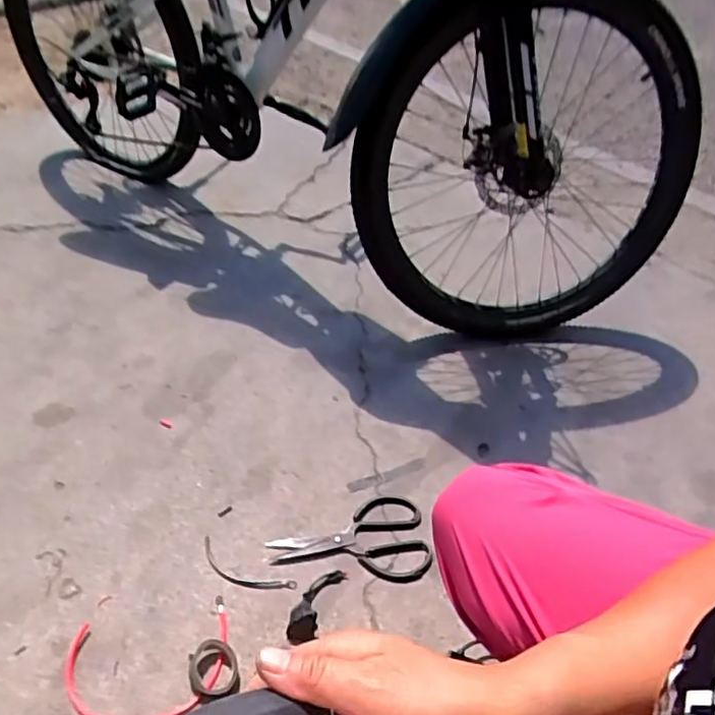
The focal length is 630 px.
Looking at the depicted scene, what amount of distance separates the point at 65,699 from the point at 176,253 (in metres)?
0.886

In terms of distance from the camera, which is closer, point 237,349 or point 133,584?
point 133,584

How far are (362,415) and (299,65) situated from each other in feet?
5.109

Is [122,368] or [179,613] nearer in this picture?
[179,613]

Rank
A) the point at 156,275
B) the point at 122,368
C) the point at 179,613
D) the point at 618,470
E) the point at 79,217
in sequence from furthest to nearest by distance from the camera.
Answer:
the point at 79,217
the point at 156,275
the point at 122,368
the point at 618,470
the point at 179,613

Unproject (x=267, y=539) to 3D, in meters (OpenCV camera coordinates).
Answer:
(-0.120, 0.245, 0.834)

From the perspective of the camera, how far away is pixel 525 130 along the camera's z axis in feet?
3.217

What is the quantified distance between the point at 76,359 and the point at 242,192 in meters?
0.639

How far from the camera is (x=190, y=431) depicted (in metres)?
0.977

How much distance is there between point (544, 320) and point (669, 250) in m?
0.501

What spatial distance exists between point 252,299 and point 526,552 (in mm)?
813

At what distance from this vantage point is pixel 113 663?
2.312 ft

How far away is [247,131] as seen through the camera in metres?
1.225

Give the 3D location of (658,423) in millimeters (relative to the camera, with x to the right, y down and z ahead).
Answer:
(495, 110, 1034)

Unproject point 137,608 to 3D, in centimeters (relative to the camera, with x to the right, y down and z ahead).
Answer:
(-27.0, 31.0, 75.8)

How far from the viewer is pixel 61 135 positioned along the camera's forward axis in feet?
5.421

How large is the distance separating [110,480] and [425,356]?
56.1 centimetres

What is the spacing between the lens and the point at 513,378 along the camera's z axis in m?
1.090

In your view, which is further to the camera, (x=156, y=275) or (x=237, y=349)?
(x=156, y=275)

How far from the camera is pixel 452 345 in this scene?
114.7cm

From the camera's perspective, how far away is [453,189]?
1.081 metres

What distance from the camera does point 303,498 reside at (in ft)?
2.918

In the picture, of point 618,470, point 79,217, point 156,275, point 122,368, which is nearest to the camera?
point 618,470
